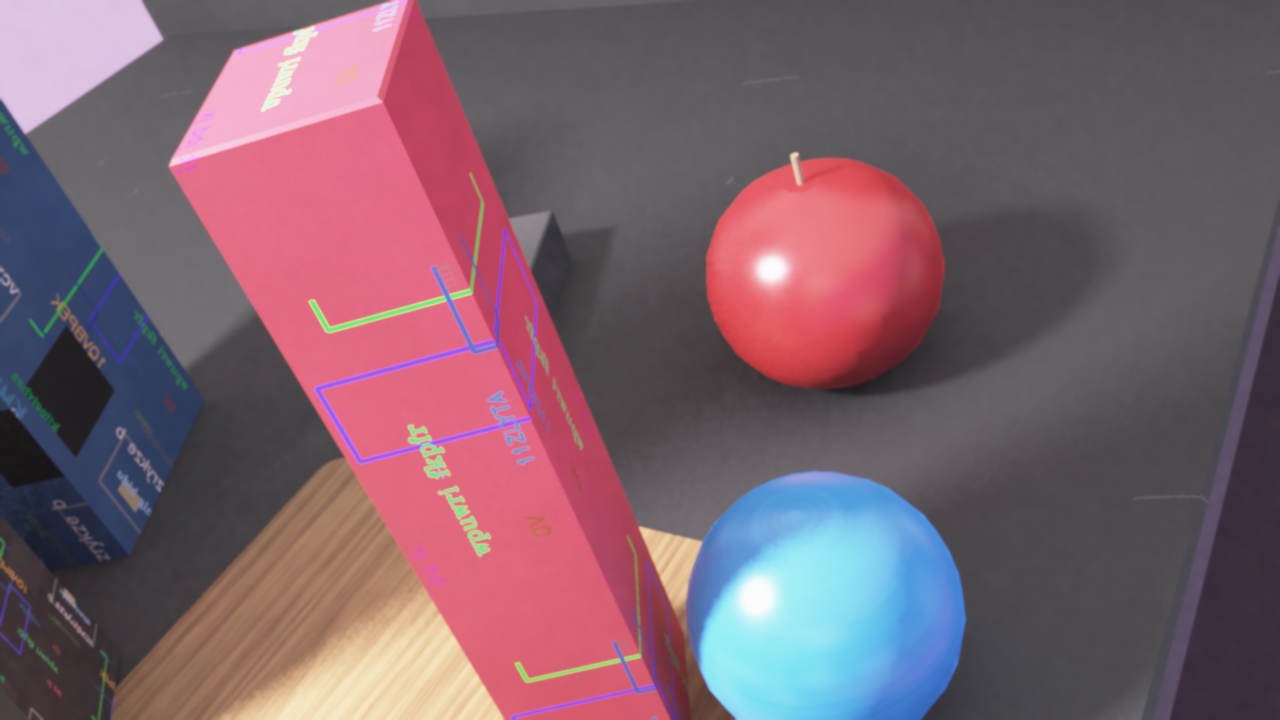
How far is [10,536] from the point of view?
367 mm

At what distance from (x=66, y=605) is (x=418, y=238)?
0.819ft

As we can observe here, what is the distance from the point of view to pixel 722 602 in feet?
0.89

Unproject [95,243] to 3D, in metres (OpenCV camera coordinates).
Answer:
(-0.212, -0.045, 0.467)

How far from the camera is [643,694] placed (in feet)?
0.93

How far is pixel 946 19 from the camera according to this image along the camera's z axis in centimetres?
59.4

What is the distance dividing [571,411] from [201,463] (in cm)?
26.9

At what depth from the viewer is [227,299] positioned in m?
0.59

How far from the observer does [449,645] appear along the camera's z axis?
1.197 feet

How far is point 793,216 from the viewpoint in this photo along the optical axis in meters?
0.37

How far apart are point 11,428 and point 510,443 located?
10.13 inches

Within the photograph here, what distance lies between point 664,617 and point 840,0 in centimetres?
43.4

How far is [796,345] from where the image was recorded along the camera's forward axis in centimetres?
37.0

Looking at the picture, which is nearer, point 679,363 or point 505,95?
point 679,363

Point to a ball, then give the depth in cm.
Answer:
(824, 603), 26.0 cm

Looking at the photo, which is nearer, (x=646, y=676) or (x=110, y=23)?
(x=646, y=676)

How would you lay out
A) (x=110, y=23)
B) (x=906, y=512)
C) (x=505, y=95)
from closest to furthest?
(x=906, y=512) < (x=505, y=95) < (x=110, y=23)

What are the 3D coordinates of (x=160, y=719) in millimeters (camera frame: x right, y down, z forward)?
(-150, 113, 376)
